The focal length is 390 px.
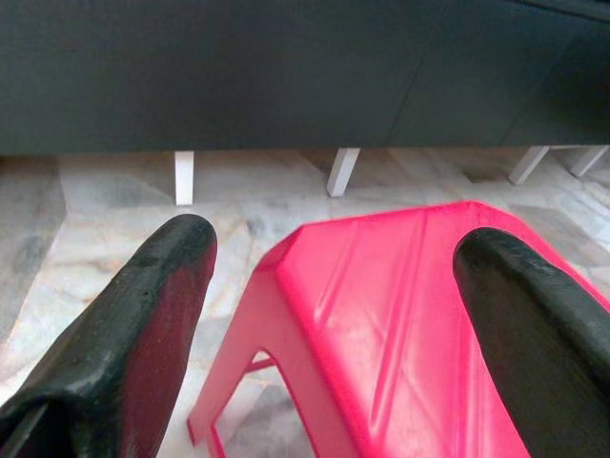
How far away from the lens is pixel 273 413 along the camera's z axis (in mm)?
632

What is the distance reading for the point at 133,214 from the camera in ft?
2.84

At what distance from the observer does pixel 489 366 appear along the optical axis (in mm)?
89

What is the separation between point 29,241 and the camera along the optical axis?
756mm

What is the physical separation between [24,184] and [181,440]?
2.186 ft

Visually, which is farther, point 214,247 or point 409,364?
point 409,364

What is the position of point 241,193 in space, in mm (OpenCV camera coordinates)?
(-169, -83, 1002)

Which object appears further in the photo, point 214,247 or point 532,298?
point 214,247

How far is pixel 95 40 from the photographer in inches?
20.68

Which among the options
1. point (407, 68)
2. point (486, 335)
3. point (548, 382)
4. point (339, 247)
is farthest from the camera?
point (407, 68)

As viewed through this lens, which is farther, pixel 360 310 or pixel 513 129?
pixel 513 129

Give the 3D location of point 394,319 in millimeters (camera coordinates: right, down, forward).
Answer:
(57, 61, 250)

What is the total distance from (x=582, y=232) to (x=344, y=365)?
4.502ft

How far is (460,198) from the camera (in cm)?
122.5

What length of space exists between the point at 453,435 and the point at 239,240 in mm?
722

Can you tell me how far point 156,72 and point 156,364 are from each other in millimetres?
613

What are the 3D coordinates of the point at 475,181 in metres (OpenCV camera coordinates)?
(0.579, -0.149, 1.323)

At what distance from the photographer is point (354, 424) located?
0.20 meters

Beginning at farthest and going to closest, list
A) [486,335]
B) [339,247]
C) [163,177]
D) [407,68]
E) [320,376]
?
1. [163,177]
2. [407,68]
3. [339,247]
4. [320,376]
5. [486,335]

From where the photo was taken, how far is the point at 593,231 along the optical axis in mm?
1279

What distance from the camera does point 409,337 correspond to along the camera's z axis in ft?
0.79

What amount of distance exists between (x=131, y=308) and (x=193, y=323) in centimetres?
3.0

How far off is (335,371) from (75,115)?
22.77 inches
